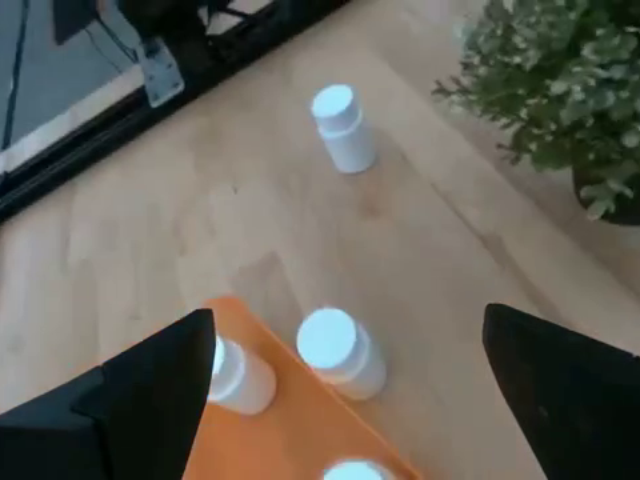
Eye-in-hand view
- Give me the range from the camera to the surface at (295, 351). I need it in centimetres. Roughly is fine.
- 32 centimetres
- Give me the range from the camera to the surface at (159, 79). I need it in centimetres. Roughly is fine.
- 57 centimetres
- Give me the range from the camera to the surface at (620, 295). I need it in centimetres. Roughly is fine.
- 26 centimetres
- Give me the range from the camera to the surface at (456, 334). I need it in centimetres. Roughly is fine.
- 29 centimetres
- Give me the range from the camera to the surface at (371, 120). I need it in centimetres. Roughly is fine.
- 42 centimetres
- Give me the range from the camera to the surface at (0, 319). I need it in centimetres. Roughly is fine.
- 46 centimetres
